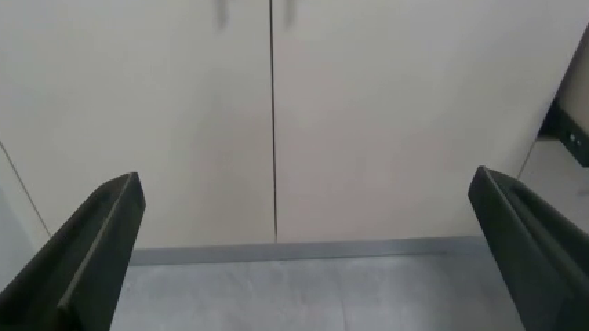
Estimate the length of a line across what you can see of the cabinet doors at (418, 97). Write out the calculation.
Physical span: about 41.4 cm
Opposite edges: (275, 97), (552, 97)
Apparent span = 552 - 275 = 277 px
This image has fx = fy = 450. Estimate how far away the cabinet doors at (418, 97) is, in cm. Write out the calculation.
Depth = focal length * physical span / apparent span = 450 * 41.4 / 277 = 67.3 cm
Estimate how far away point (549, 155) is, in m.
0.750
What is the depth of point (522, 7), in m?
0.567
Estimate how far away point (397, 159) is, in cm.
73.6
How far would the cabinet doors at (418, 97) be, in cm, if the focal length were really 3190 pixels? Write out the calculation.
Depth = focal length * physical span / apparent span = 3190 * 41.4 / 277 = 476.8 cm
